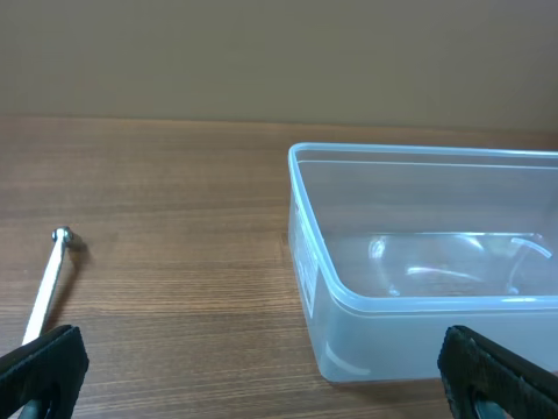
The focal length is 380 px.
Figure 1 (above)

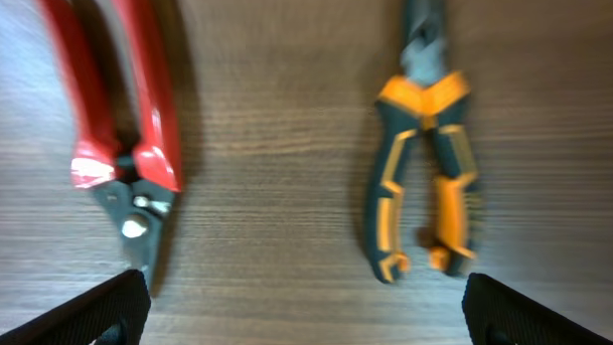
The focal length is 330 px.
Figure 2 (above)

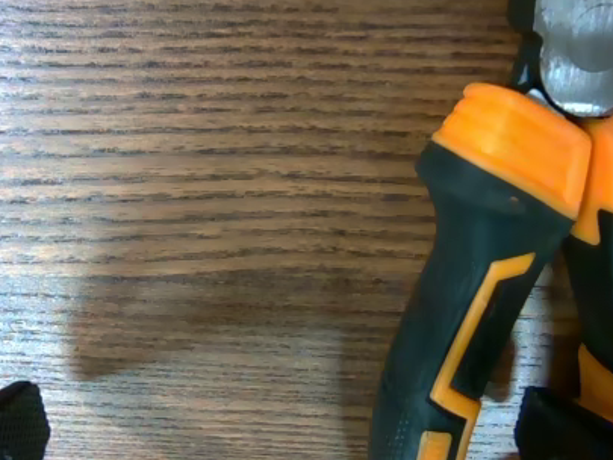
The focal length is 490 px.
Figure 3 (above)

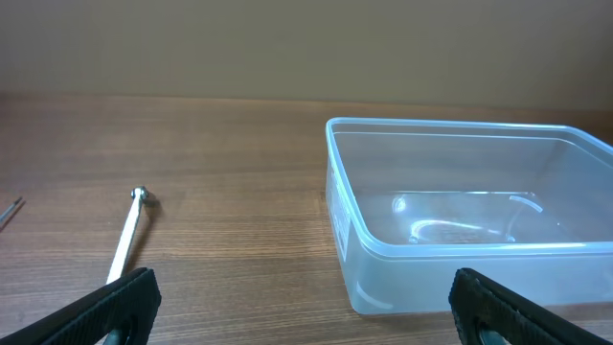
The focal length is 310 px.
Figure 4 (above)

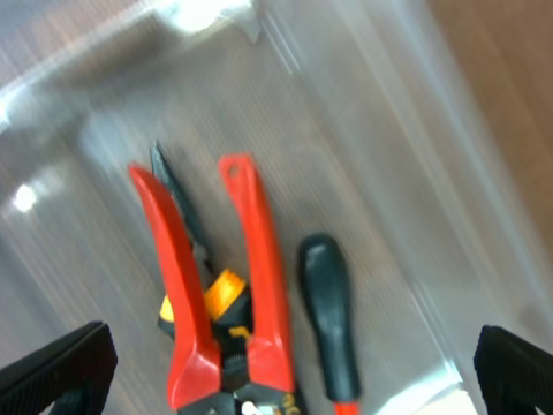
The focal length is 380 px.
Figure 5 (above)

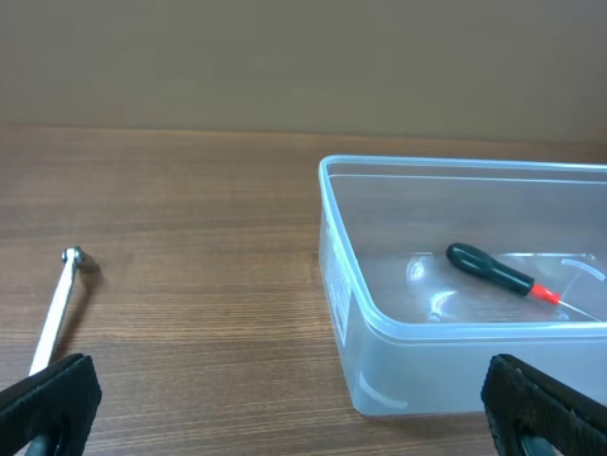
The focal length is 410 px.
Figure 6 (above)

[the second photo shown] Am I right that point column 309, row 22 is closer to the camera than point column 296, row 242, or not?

yes

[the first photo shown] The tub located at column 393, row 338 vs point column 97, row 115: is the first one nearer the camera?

yes

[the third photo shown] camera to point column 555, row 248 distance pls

Somewhere near 73mm.

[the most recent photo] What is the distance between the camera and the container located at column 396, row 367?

Looks like 218mm.

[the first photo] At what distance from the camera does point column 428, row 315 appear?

205mm.

